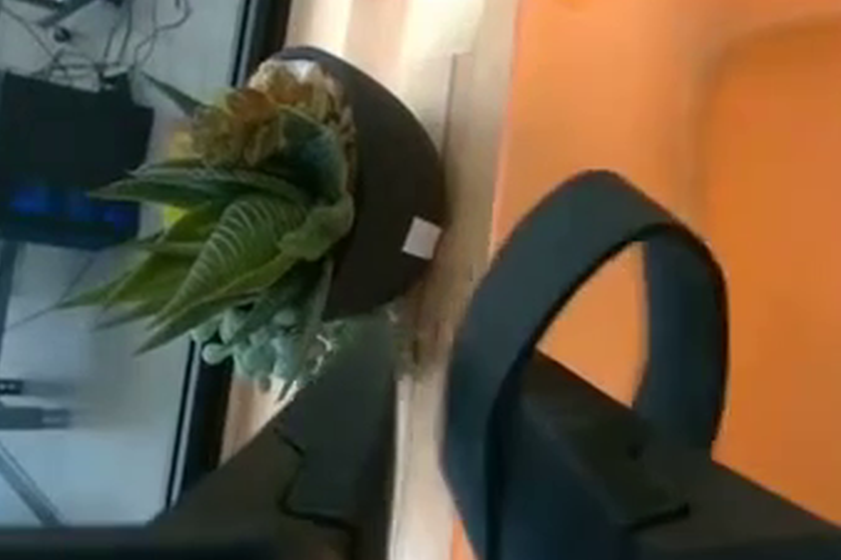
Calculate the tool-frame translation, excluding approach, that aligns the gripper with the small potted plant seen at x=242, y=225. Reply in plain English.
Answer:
To center the small potted plant seen at x=242, y=225 on the tool axis, the gripper moves 4.4 cm left and 2.5 cm down.
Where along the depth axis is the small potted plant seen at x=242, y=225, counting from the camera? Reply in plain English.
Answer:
The small potted plant seen at x=242, y=225 sits about 23.0 cm away.
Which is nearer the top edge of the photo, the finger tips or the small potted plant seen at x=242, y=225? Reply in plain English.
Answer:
The small potted plant seen at x=242, y=225 is closer to the top edge than the finger tips.
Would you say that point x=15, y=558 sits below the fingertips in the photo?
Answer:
Yes.
